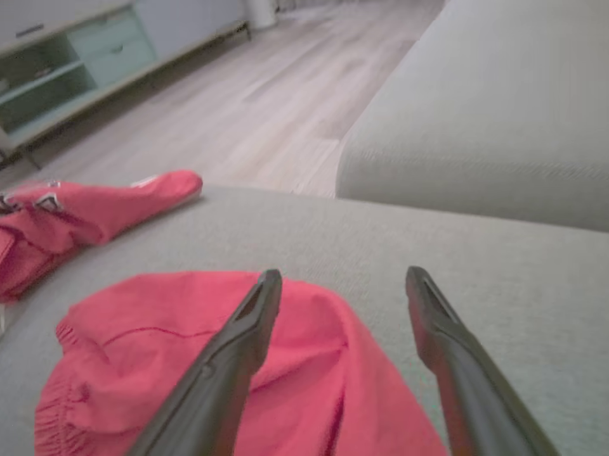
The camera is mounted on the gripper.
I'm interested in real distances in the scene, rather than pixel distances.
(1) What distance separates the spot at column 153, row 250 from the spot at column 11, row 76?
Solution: 198.5cm
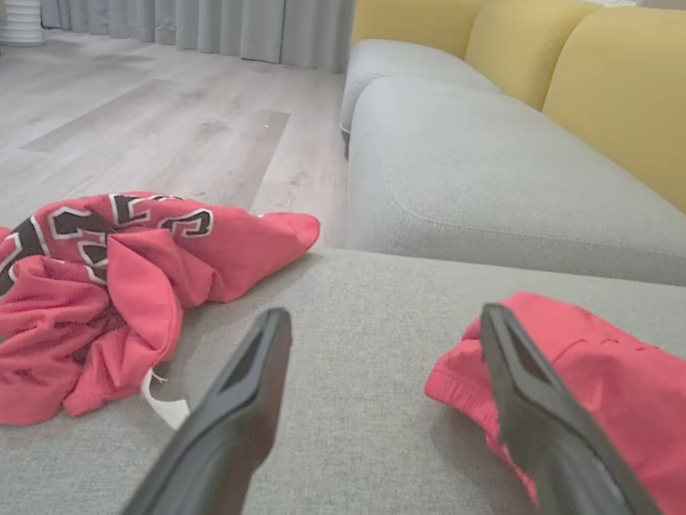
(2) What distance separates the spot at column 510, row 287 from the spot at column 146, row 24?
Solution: 378.7cm
